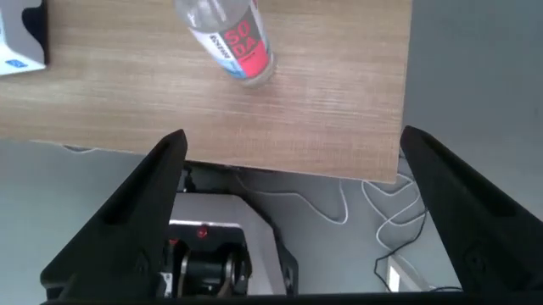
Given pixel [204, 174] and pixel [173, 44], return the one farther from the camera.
Pixel [204, 174].

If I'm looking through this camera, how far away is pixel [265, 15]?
0.349 m.

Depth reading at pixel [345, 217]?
1.048 m.

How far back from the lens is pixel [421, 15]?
1.035 m.

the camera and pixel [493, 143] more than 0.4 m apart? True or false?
True.

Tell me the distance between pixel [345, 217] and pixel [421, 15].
0.812 m.

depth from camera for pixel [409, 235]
1.025 m.

